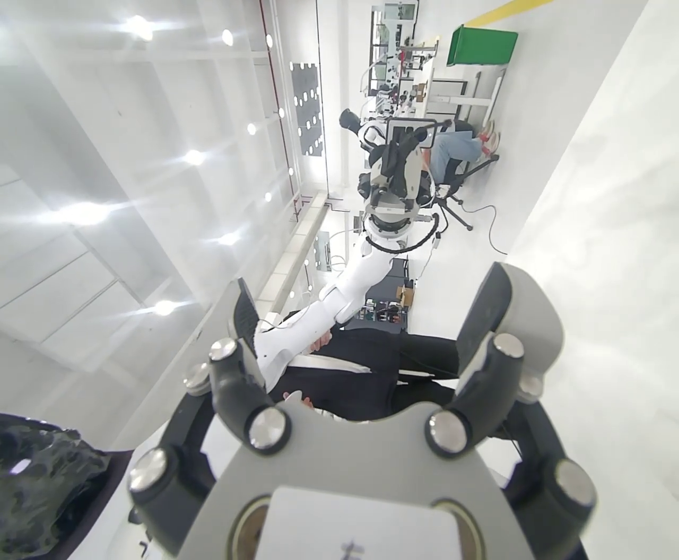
Compared with the spot at pixel x=295, y=501, is the spot at pixel x=337, y=81 farther from the camera?
(A) Yes
(B) No
Answer: (A) Yes
Which has the larger distance to the camera, the spot at pixel x=368, y=370 or the spot at pixel x=609, y=325?
(A) the spot at pixel x=368, y=370
(B) the spot at pixel x=609, y=325
Answer: (A) the spot at pixel x=368, y=370
What's the depth to the spot at pixel x=595, y=446?
(A) 66.6 cm
(B) 43.5 cm
(C) 28.5 cm
(D) 102.0 cm
Answer: (C) 28.5 cm
At what distance from the camera does the spot at pixel x=569, y=309 appear?
(A) 58.0 cm
(B) 34.4 cm
Answer: (B) 34.4 cm
How far from the camera would you say the spot at pixel x=487, y=78 is?
(A) 75.9 cm
(B) 132.8 cm
(C) 232.3 cm
Answer: (C) 232.3 cm
how far between the spot at pixel x=295, y=501 and the spot at pixel x=569, y=309
(A) 43.6 cm
(B) 86.6 cm
Answer: (A) 43.6 cm
